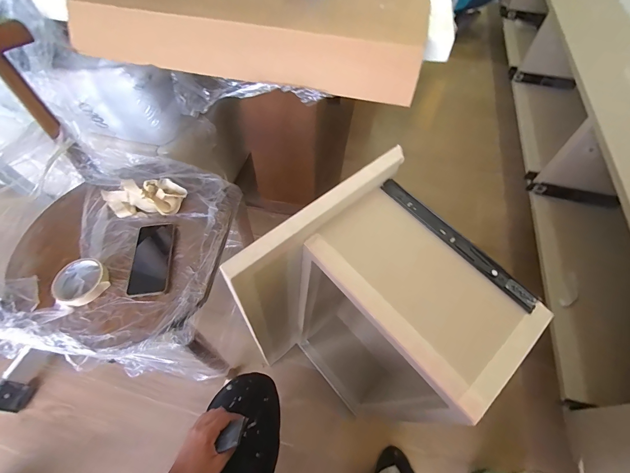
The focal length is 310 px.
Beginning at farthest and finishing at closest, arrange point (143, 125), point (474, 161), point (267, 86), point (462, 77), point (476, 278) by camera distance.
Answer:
1. point (462, 77)
2. point (474, 161)
3. point (143, 125)
4. point (267, 86)
5. point (476, 278)

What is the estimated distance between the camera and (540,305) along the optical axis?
36.8 centimetres

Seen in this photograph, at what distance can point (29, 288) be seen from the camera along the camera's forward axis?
585 millimetres

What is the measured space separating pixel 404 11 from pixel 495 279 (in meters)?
0.496

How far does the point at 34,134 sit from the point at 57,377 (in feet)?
2.285

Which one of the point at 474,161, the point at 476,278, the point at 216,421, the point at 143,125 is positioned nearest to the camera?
the point at 476,278

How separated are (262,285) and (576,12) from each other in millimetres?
1577

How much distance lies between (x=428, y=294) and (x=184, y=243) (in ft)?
1.633

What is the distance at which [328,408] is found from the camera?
2.831 feet

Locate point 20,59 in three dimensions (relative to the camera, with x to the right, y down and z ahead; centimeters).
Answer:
(-59.5, -35.8, 61.7)

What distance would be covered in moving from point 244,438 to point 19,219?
65.0 centimetres

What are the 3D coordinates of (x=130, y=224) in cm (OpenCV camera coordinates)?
(-39.9, -2.7, 66.1)

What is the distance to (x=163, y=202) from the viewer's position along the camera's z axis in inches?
26.34

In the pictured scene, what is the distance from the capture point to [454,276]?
39.5 centimetres

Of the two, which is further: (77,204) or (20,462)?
(20,462)

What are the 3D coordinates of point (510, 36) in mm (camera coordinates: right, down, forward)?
(1127, -1153, 1758)

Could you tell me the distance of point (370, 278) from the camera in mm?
409

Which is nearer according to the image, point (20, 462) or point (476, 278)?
point (476, 278)

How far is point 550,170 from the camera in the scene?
974 millimetres

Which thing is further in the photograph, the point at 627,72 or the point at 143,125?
the point at 627,72

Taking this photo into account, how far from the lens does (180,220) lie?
68.2 centimetres

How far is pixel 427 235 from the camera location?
416 mm

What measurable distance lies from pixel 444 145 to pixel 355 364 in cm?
112.4
